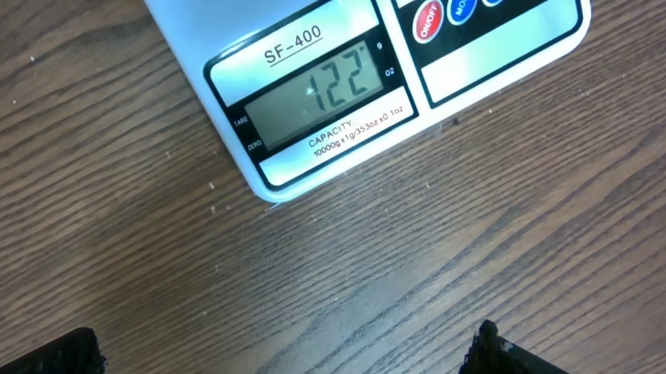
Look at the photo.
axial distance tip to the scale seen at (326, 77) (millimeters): 84
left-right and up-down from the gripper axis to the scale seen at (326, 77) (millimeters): 14 to the right, 54 up
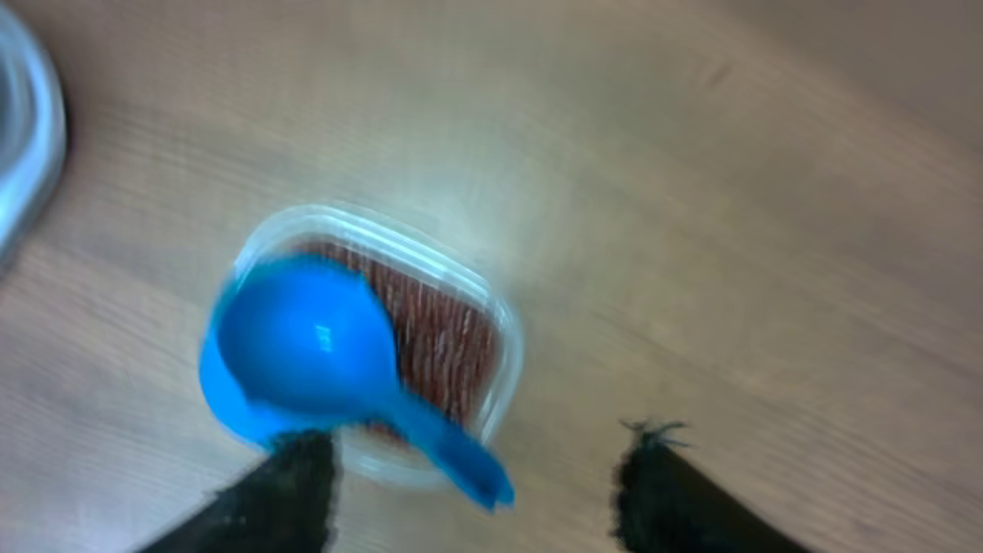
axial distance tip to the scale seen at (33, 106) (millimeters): 226
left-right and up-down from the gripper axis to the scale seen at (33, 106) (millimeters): 263 to the left, 41 up
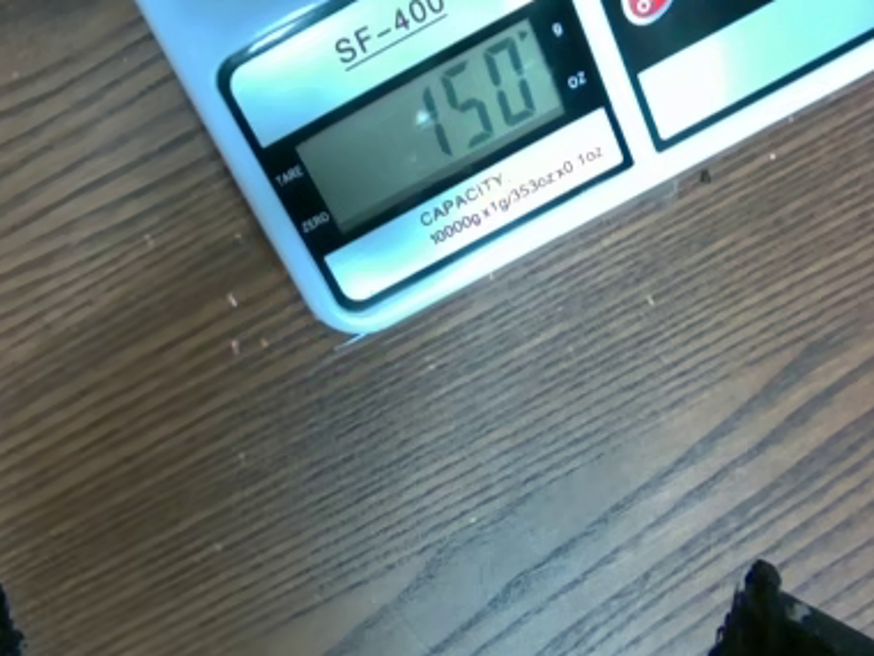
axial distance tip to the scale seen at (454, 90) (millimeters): 84
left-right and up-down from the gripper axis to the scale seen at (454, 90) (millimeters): 15 to the right, 54 up
